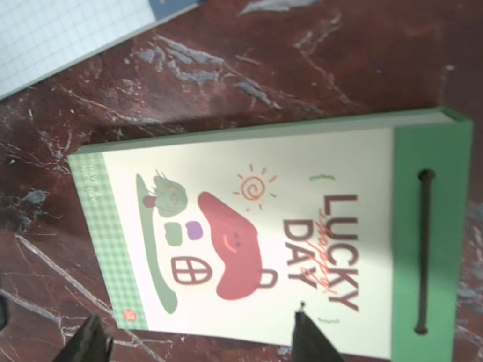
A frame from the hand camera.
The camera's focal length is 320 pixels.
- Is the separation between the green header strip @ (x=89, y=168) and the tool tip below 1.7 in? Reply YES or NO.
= NO
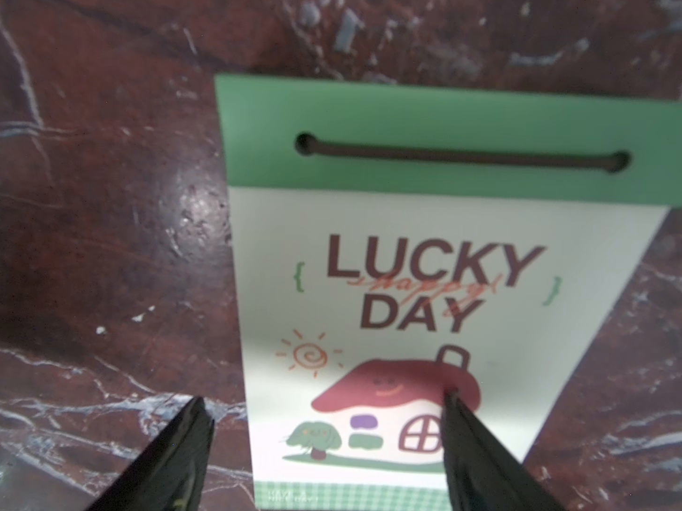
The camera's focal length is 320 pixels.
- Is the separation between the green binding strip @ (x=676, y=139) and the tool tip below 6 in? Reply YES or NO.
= YES
